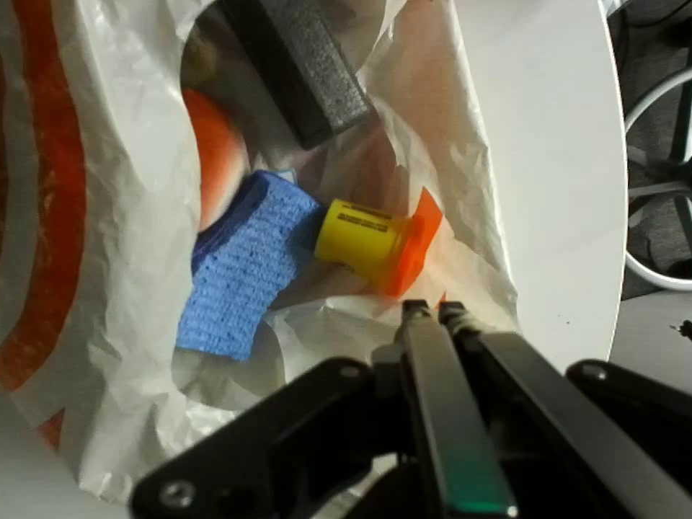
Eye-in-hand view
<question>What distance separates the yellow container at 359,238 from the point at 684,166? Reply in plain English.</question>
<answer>Straight-line distance, the yellow container at 359,238 to the point at 684,166: 127.8 cm.</answer>
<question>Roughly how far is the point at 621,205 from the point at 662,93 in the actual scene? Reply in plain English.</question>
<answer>The Euclidean distance from the point at 621,205 to the point at 662,93 measures 106.9 cm.</answer>
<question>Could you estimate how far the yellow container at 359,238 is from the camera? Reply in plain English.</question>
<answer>In camera coordinates, the yellow container at 359,238 has a depth of 23.7 cm.</answer>
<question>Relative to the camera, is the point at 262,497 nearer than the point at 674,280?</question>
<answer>yes</answer>
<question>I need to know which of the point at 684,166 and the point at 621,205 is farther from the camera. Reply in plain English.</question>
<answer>For the point at 684,166 versus the point at 621,205, the deeper object is the point at 684,166.</answer>
